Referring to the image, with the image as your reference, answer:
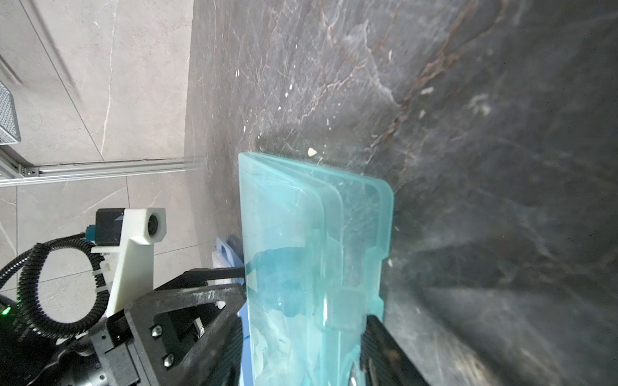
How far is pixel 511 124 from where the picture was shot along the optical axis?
0.216 ft

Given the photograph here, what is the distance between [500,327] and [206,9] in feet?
1.325

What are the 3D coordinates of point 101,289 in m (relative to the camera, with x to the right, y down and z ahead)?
(-0.173, 0.075, 0.195)

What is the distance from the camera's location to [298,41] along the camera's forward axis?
0.144 meters

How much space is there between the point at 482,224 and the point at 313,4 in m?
0.128

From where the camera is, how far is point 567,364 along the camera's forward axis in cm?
6.3

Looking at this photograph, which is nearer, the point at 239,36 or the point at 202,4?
the point at 239,36

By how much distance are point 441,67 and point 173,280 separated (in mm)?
251

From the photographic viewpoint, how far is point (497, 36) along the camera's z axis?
0.066m

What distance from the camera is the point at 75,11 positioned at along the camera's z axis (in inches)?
14.29

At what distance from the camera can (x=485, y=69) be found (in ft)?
0.227

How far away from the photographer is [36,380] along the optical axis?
16.8 cm

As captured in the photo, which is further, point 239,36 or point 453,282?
point 239,36

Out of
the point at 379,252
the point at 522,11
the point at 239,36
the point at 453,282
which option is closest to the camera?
the point at 522,11

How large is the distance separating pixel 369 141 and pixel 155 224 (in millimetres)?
206

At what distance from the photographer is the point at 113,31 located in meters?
0.404

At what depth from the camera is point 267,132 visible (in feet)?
0.649

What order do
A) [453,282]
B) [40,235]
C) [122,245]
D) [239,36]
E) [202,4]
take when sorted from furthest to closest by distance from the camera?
[40,235] → [202,4] → [239,36] → [122,245] → [453,282]

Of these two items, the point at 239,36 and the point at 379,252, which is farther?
the point at 239,36

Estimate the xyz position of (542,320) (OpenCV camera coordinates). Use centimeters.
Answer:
(6.4, 3.2, 6.6)

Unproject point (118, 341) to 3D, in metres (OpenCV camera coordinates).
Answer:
(-0.137, 0.099, 0.168)

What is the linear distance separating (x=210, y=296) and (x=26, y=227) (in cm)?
80.9
